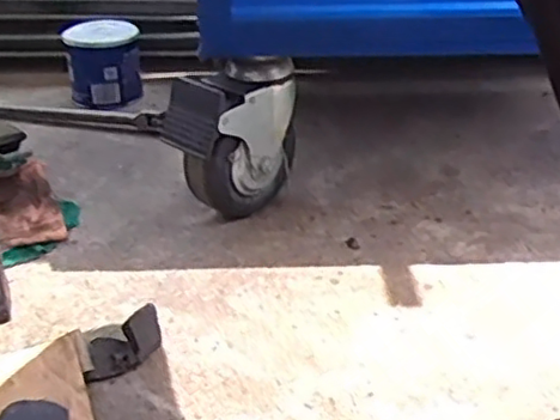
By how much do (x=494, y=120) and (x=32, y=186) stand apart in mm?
582

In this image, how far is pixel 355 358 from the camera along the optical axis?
58.5cm

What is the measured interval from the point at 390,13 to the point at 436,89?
47.4 centimetres

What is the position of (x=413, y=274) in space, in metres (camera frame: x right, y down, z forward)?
(0.122, 0.059, 0.687)

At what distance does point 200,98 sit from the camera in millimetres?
696

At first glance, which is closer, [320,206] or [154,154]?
[320,206]

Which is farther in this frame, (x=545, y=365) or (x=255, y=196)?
(x=255, y=196)

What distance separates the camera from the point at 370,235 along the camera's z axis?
74.9 cm

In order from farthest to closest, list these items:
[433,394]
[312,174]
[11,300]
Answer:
1. [312,174]
2. [11,300]
3. [433,394]

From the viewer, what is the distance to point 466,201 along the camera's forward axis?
805 millimetres

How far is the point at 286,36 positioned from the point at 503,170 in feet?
1.10

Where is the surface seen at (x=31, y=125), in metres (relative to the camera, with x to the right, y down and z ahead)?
(-0.325, -0.111, 0.985)

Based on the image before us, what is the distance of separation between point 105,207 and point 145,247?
0.09 meters

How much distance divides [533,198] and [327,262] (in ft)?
0.84

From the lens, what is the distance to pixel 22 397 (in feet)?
1.77

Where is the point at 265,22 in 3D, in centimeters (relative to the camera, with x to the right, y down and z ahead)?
(-1.3, -16.1, 63.8)

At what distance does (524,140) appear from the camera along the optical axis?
36.24 inches

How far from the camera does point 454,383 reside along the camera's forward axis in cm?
56.3

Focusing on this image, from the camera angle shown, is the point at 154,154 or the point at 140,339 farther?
the point at 154,154

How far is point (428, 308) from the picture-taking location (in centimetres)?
64.5

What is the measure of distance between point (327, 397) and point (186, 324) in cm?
14.5

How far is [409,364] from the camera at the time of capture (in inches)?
22.80

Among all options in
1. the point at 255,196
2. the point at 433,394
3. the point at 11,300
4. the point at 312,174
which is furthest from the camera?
the point at 312,174
